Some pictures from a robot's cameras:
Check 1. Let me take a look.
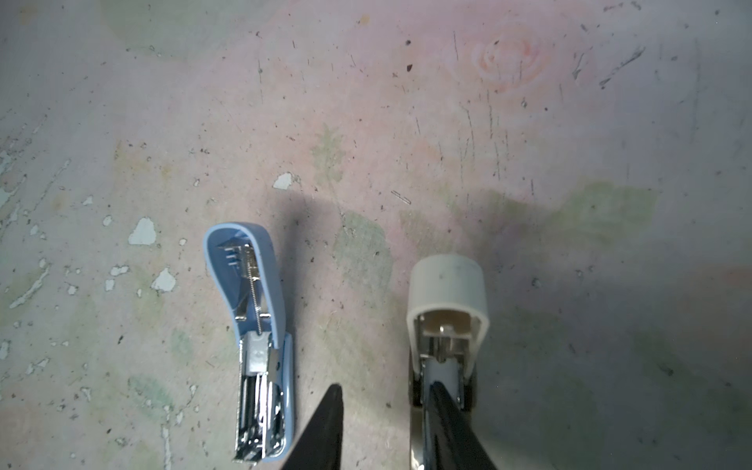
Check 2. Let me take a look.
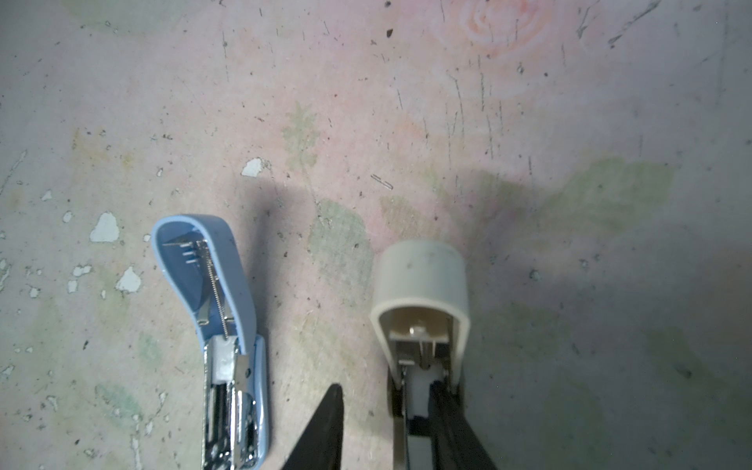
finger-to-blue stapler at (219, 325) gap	79 mm
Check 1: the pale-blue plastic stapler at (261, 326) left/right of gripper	Left
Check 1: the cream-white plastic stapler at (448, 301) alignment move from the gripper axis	Right: 17 mm, then up: 47 mm
